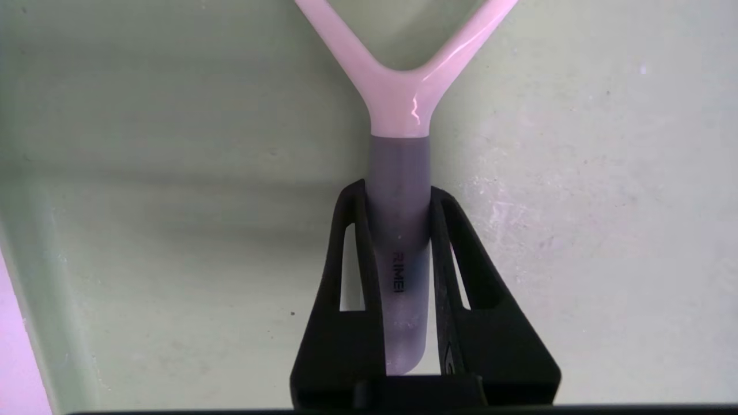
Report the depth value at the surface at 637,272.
about 14.9 cm
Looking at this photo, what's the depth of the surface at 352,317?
about 9.7 cm
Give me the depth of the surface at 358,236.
about 12.5 cm
